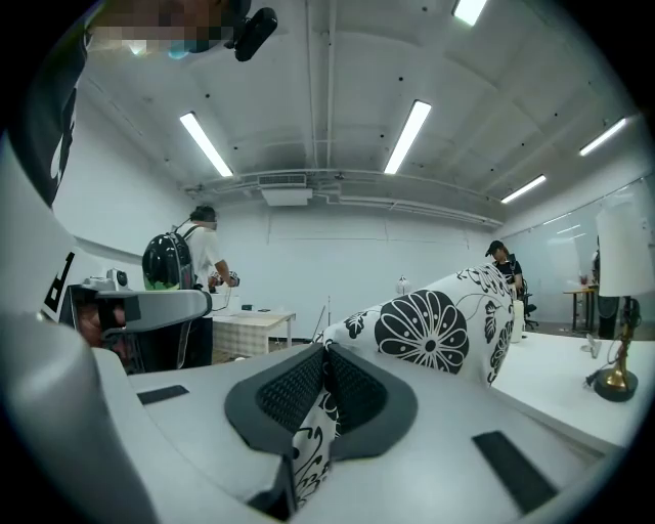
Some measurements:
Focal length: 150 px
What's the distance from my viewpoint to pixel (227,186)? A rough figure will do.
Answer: 2.6 m
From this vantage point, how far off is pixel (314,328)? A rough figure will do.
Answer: 2.9 m
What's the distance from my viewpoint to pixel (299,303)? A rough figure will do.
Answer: 3.0 m
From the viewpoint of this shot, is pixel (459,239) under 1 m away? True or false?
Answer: false
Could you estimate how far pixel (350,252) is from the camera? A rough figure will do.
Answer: 3.2 m
